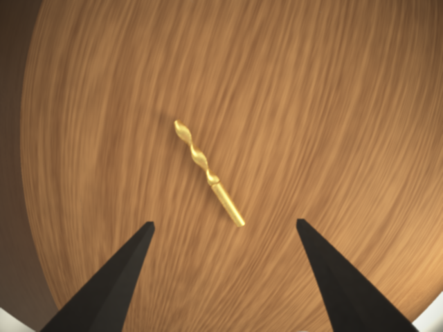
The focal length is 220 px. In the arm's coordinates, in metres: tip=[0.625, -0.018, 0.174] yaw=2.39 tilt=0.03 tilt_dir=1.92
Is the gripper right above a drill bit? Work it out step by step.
Drill bit: at (211, 174)
Going straight down, the gripper lands at: (222, 167)
Offset right in the picture ≈ -0.009 m
Offset up in the picture ≈ -0.003 m
Picture right, in the arm's axes = (cos(yaw), sin(yaw)) = (cos(2.39), sin(2.39)) = (-0.731, 0.683)
Picture up, in the arm's axes = (-sin(yaw), cos(yaw)) = (-0.683, -0.731)
Move = offset right × picture right + offset up × picture up = -0.009 × (-0.731, 0.683) + (-0.003) × (-0.683, -0.731) = (0.009, -0.004) m
New position = tip + move = (0.625, -0.018) + (0.009, -0.004) = (0.634, -0.022) m
Distance to move = √(0.009² + (-0.004)²) = 0.010 m
Lined up (within 0.02 m)? 0.010 < 0.02, so yes
